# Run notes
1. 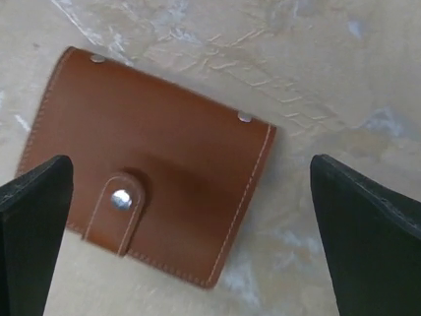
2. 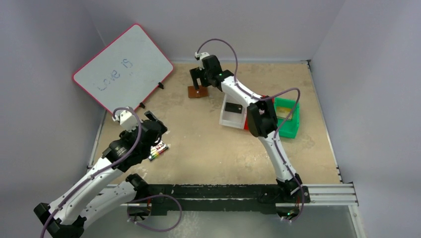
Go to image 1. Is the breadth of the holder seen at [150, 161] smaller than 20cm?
Yes.
